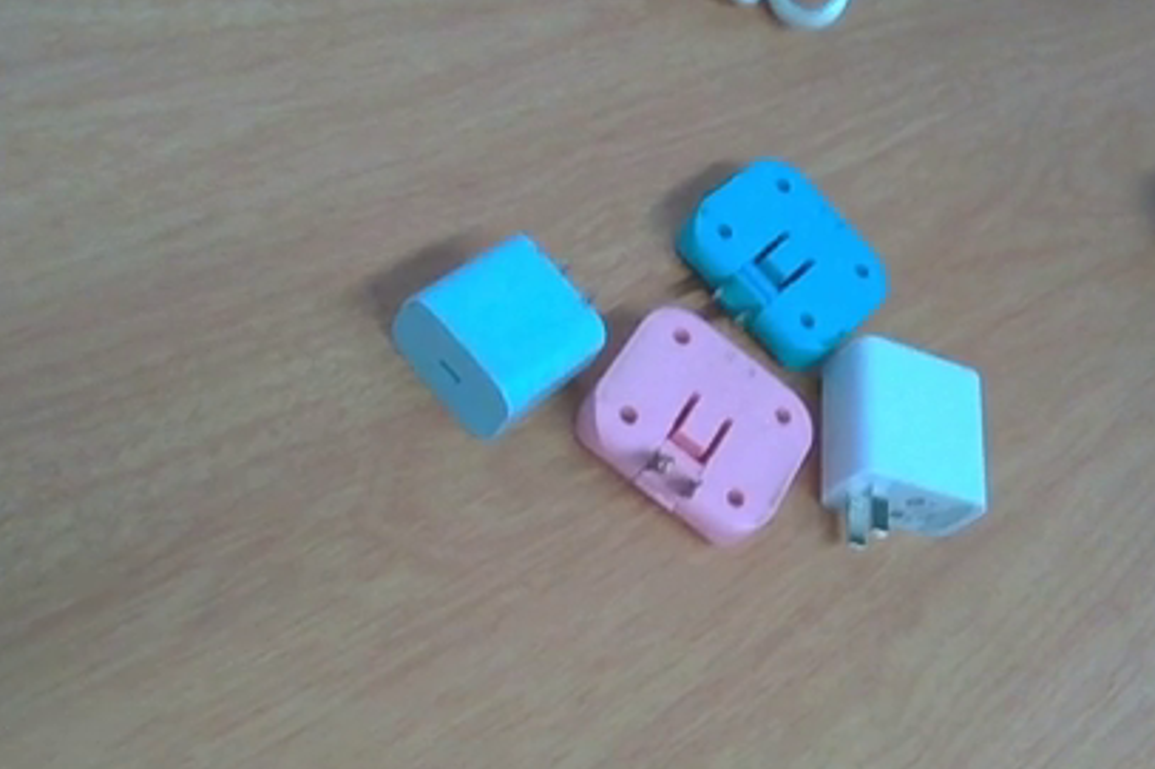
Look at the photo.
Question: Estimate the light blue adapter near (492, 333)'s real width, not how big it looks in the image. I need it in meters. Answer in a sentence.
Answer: The real width of the light blue adapter near (492, 333) is roughly 0.050 meters.

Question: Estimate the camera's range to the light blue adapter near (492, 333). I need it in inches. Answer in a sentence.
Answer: Relative to the camera, the light blue adapter near (492, 333) sits at a depth of 11.8 inches.

